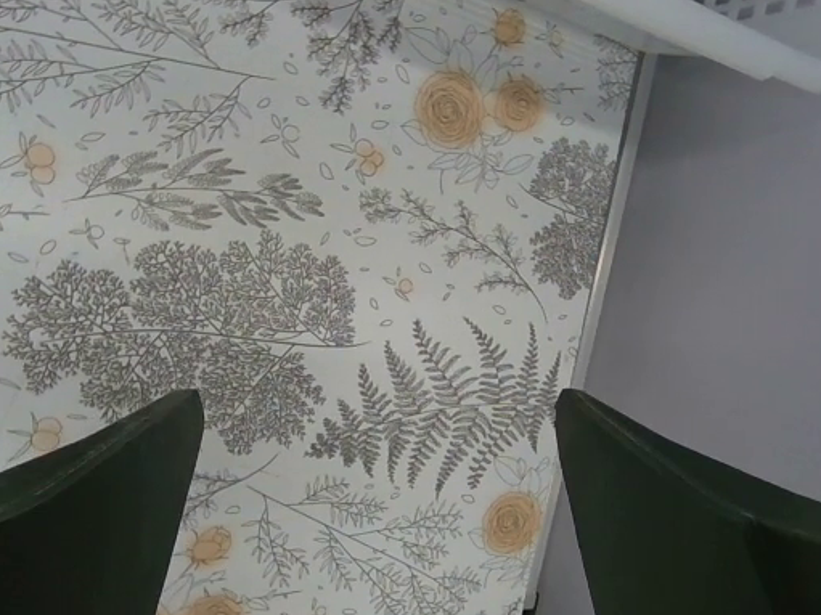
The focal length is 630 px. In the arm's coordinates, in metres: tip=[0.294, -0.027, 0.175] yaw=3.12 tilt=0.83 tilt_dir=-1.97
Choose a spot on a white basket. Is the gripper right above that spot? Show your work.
White basket: at (797, 10)
Going straight down, the gripper lands at: (250, 325)
Gap right in the image ≈ 0.254 m
Gap up in the image ≈ 0.153 m
Image right, in the arm's axes = (cos(yaw), sin(yaw)) = (cos(3.12), sin(3.12)) = (-1.000, 0.022)
Image up, in the arm's axes = (-sin(yaw), cos(yaw)) = (-0.022, -1.000)
Move = gap right × image right + gap up × image up = 0.254 × (-1.000, 0.022) + 0.153 × (-0.022, -1.000) = (-0.257, -0.147) m
New position = tip + move = (0.294, -0.027) + (-0.257, -0.147) = (0.037, -0.174) m
Distance to move = √((-0.257)² + (-0.147)²) = 0.296 m
Lined up (within 0.02 m)? 0.296 ≥ 0.02, so no
